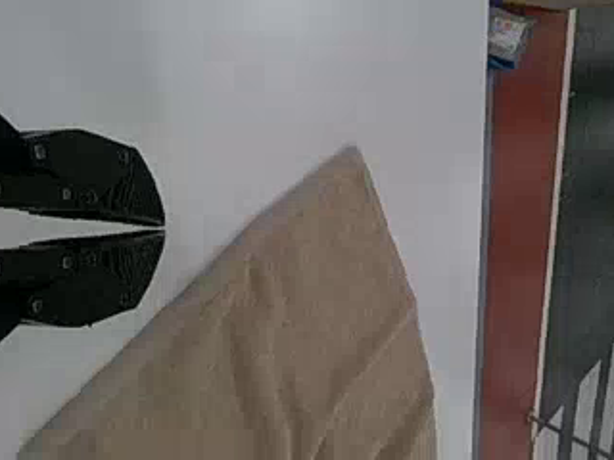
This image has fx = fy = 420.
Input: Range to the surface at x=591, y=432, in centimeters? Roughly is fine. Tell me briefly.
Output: It's 450 centimetres away.
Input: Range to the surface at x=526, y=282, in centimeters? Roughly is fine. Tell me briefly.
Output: It's 269 centimetres away.
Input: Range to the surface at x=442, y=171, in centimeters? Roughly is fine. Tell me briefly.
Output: It's 47 centimetres away.
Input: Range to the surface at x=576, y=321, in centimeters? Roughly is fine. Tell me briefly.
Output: It's 353 centimetres away.
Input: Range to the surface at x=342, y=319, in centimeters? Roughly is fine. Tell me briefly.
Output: It's 39 centimetres away.
